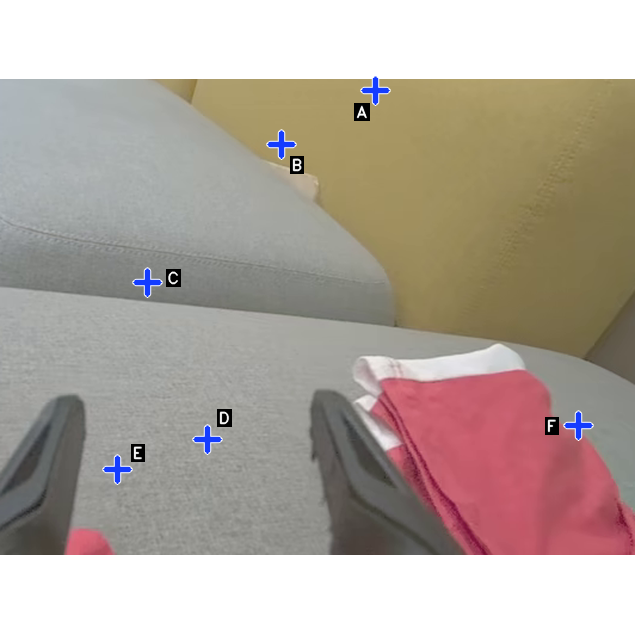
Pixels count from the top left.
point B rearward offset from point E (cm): 95
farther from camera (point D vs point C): point C
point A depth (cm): 98
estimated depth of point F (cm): 48
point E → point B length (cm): 104
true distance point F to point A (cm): 68
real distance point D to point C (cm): 35
